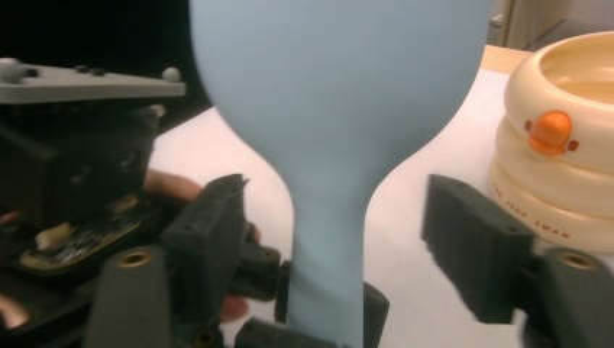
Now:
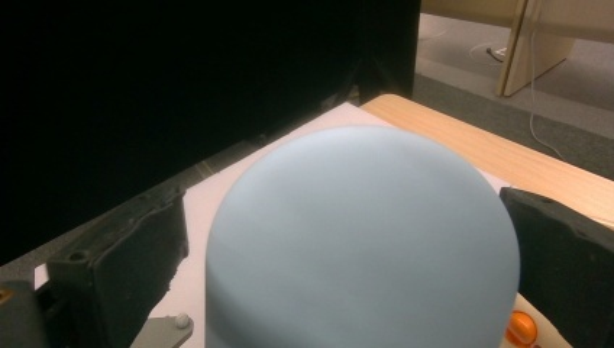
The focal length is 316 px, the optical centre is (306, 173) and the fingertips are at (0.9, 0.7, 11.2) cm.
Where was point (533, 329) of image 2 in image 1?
[567, 125]
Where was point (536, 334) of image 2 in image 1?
[570, 129]
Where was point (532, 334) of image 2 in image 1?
[565, 130]
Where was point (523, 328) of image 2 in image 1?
[555, 128]
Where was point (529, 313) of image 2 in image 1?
[565, 111]
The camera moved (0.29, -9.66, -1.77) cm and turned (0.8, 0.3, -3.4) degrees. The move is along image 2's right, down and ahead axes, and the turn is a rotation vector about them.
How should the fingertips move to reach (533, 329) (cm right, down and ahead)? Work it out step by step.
In image 1: (567, 125)
Lens distortion: small
Without the rotation = (567, 125) rotated by (-0.8, -0.3, 3.4) degrees = (566, 145)
Shift in y = 145 - 329 = -184 px
Pixels from centre = 145 - 173 = -28 px
Depth = (focal length * move down - pixels from centre * move ahead) / shift = (316 * (-9.66) - (-28) * (-1.77)) / (-184) = (-3052.56 - 49.56) / (-184) = -3102.12 / (-184) = 16.9 cm
Right of the camera: about 12.3 cm
Down from the camera: about 8.4 cm
From the fingertips = (right, down, depth) - fingertips = (12.3, 8.4, 16.9) - (0.9, 0.7, 11.2) = (11.4, 7.7, 5.7) cm
Between the fingers? no
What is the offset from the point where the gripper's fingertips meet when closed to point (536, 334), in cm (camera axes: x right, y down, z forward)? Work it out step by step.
In image 1: (570, 129)
Lens distortion: small
Without the rotation = (570, 129) rotated by (-0.8, -0.3, 3.4) degrees = (569, 149)
Shift in y = 149 - 334 = -185 px
Pixels from centre = 149 - 173 = -24 px
Depth = (focal length * move down - pixels from centre * move ahead) / shift = (316 * (-9.66) - (-24) * (-1.77)) / (-185) = (-3052.56 - 42.48) / (-185) = -3095.04 / (-185) = 16.7 cm
Right of the camera: about 12.3 cm
Down from the camera: about 8.6 cm
From the fingertips = (right, down, depth) - fingertips = (12.3, 8.6, 16.7) - (0.9, 0.7, 11.2) = (11.4, 7.9, 5.5) cm
Between the fingers? no
